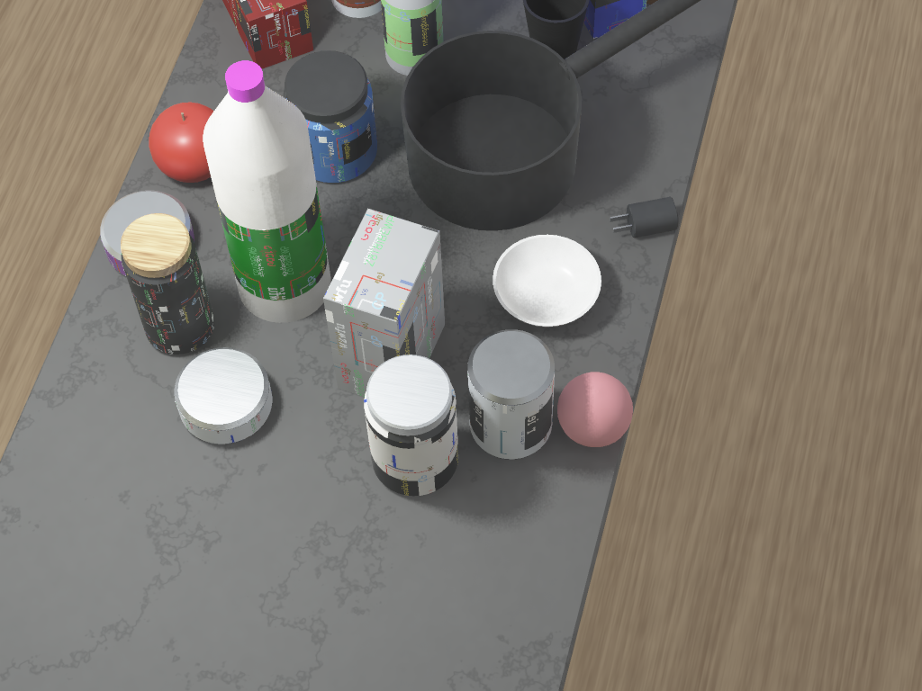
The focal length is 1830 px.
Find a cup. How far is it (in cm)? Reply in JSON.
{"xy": [556, 22], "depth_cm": 178.6}
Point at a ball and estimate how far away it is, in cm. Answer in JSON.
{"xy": [594, 409], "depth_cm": 158.5}
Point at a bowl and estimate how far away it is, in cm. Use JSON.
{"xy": [546, 280], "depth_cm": 172.2}
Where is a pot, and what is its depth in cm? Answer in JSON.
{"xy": [503, 121], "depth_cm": 181.7}
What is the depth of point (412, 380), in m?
1.529
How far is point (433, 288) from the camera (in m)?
1.613
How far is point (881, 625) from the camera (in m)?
2.509
